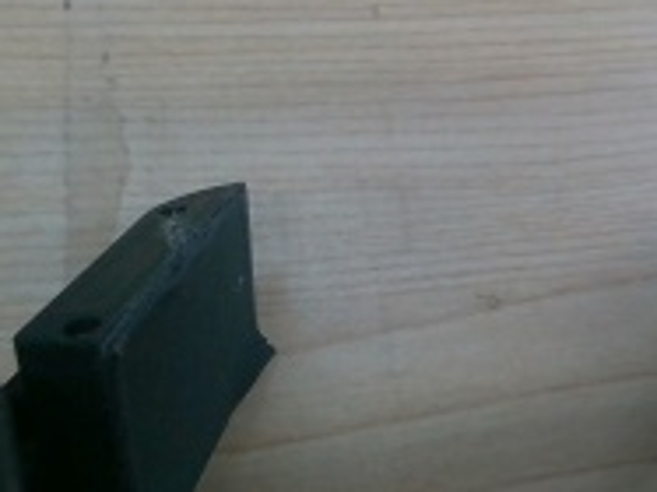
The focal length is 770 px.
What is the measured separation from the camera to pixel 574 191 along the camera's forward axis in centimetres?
11.2

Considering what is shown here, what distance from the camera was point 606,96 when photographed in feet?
0.39

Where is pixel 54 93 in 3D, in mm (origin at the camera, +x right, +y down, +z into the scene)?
(-41, -23, 122)

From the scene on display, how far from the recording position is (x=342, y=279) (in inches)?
4.29

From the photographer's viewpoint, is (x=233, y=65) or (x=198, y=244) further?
(x=233, y=65)

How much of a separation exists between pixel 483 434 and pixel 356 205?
0.04 metres

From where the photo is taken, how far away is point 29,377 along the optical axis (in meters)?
0.07

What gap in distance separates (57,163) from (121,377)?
0.198ft

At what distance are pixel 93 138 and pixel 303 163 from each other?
0.102 feet

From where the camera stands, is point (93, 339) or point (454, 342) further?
point (454, 342)

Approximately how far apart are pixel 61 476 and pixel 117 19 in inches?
3.15

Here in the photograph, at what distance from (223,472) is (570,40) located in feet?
0.28

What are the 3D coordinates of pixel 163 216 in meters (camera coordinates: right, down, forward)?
(-0.017, -0.003, 0.086)

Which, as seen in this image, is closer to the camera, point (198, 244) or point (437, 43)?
point (198, 244)

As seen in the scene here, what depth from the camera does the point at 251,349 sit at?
0.347 feet

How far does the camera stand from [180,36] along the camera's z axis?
0.12 meters

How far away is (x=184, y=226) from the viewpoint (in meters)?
0.08

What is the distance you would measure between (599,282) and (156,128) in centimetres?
7.0

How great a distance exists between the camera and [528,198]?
0.367ft

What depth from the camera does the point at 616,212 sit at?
11.0 cm

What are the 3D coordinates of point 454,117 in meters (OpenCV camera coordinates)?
(0.020, -0.020, 0.117)
